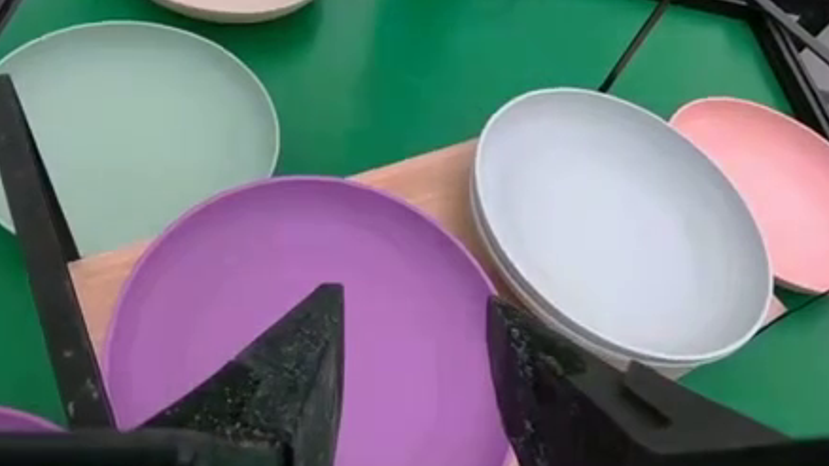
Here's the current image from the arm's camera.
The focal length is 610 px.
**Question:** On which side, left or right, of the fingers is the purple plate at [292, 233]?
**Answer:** left

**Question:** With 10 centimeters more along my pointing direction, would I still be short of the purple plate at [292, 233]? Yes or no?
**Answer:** Yes

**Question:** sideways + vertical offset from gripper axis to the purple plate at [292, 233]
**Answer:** Left by 4.1 centimeters, then down by 8.1 centimeters

